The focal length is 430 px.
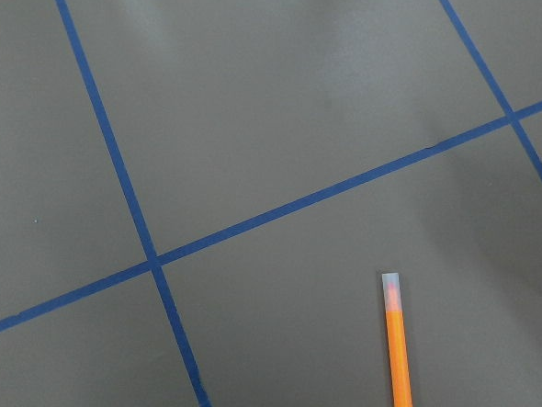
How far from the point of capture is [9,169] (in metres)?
0.434

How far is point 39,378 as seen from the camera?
394 millimetres

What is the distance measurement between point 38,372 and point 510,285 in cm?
45.7

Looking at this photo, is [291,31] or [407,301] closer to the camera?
[407,301]

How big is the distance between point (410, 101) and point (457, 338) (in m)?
0.245

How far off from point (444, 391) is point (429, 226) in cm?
15.6

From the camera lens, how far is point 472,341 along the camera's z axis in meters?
0.405

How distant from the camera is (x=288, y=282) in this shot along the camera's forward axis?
1.358ft

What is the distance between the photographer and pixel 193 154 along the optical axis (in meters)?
0.439

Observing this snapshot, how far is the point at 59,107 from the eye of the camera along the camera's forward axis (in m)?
0.447

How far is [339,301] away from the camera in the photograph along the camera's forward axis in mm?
411

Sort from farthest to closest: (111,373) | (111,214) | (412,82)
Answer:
(412,82)
(111,214)
(111,373)

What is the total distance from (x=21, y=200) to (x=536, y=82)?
55.4 centimetres

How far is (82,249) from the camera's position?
1.373ft

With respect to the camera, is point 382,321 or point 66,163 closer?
point 382,321

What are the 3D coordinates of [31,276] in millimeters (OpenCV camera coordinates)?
(-229, 70, 413)

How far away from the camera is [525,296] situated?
0.414 m

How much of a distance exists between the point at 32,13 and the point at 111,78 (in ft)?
0.392

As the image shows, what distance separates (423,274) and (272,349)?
0.165 metres

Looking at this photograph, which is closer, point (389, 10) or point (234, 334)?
point (234, 334)

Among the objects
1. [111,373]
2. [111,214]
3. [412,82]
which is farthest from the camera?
[412,82]

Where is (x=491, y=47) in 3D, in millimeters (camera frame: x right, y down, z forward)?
(244, -173, 467)

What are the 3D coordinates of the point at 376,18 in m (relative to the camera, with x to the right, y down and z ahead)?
(0.117, -0.206, 0.472)
